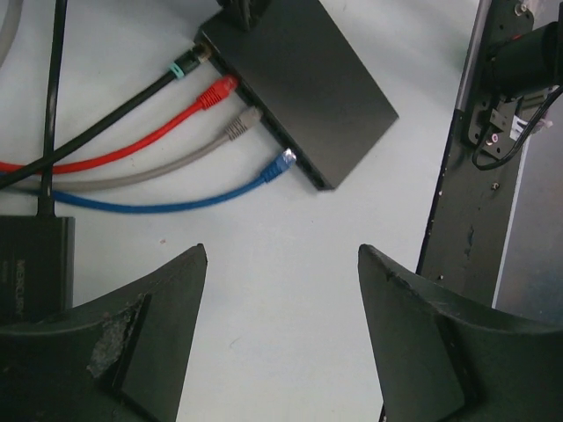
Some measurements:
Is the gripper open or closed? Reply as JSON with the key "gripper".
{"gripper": "open"}
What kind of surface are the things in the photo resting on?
They are resting on a plain, light-coloured flat surface.
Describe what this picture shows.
A gripper's two dark fingers are over a pale surface where a black box has black, red, grey and blue cables running to one side of it, with another dark box at the left and dark metal equipment at the right.
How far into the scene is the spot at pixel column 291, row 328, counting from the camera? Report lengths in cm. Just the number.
29.2
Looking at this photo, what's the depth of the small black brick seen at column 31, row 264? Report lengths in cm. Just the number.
18.8
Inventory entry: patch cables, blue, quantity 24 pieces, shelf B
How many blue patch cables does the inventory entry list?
The entry lists 24 pieces.
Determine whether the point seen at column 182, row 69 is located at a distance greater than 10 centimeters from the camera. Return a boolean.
true
